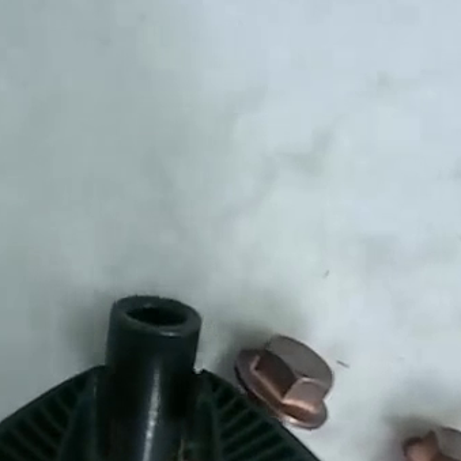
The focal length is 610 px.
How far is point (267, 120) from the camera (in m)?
0.10
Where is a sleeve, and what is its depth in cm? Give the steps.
Position in the image: (154, 348)
Opposite edges: (106, 382), (190, 394)
Size in the image = √((190 − 106)² + (394 − 382)²) = 85 px
Real size ≈ 1.6 cm
Distance = focal length × real size ÷ size in the image = 610 × 1.6 ÷ 85 = 11.5 cm
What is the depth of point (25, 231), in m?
0.12
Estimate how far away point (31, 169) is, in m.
0.11
